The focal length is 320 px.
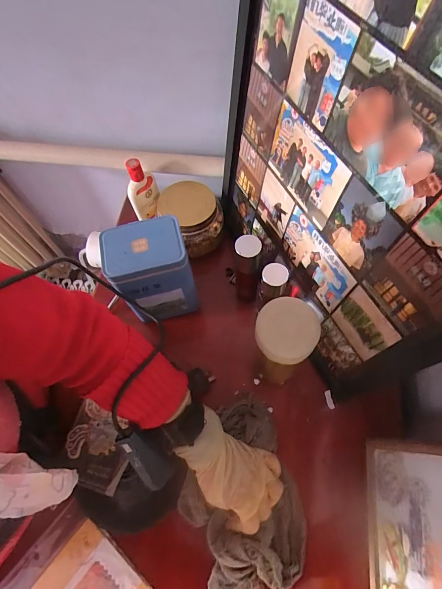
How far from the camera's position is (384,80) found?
0.747 feet

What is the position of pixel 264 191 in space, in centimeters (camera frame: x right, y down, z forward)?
(5.9, -14.1, 43.5)

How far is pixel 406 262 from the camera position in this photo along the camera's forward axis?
26.5 centimetres

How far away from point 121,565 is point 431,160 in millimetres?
546

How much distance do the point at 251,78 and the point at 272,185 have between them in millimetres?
120

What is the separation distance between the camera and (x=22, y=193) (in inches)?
32.02

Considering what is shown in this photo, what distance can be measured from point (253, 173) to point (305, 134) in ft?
0.452

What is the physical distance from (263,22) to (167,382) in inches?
15.25

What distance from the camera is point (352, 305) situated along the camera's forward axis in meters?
0.354

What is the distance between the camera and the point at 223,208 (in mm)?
592

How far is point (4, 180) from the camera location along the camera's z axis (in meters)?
0.776

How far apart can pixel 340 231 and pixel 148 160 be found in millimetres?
381

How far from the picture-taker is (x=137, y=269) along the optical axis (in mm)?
388

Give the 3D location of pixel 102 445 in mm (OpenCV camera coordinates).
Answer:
(-164, 208, 437)

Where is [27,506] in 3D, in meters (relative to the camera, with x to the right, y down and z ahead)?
(-0.136, 0.150, 0.224)

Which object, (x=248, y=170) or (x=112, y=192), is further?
(x=112, y=192)

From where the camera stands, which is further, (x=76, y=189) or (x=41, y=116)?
(x=76, y=189)

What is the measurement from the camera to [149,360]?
33.6 centimetres

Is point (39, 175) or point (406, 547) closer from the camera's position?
point (406, 547)

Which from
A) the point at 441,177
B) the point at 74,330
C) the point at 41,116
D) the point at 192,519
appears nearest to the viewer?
the point at 441,177

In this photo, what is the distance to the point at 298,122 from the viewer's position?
12.63 inches

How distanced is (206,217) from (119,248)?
6.38 inches

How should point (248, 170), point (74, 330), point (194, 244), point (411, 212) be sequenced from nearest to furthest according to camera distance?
1. point (411, 212)
2. point (74, 330)
3. point (248, 170)
4. point (194, 244)
